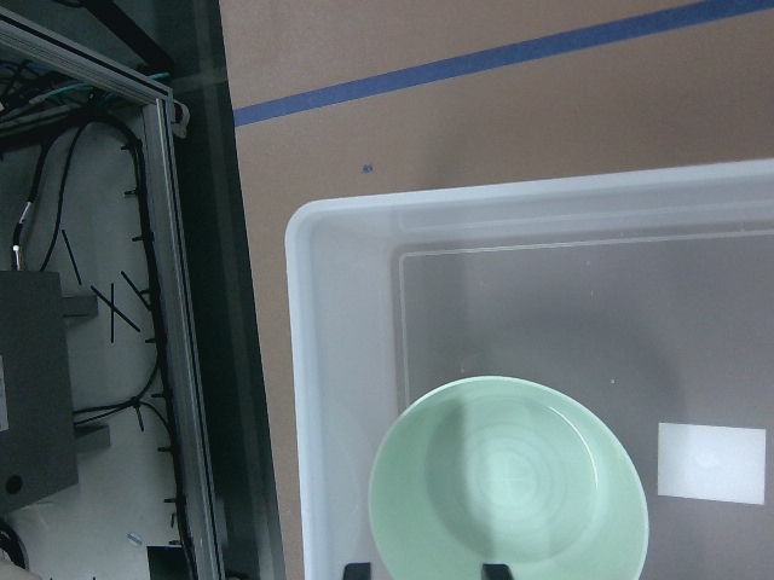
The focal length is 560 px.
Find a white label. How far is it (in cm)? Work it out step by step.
Position in the image: (715, 463)
Opposite edges: (709, 500), (713, 425)
Size in the image = √((713 - 709)² + (500 - 425)²) = 75 px
True size ≈ 3.6 cm
Depth = focal length · true size / size in the image = 560 · 3.6 / 75 = 26.9 cm
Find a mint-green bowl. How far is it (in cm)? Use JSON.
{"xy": [508, 482], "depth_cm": 29.0}
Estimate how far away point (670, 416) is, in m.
0.267
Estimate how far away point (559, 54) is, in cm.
27.8
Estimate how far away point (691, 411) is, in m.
0.264
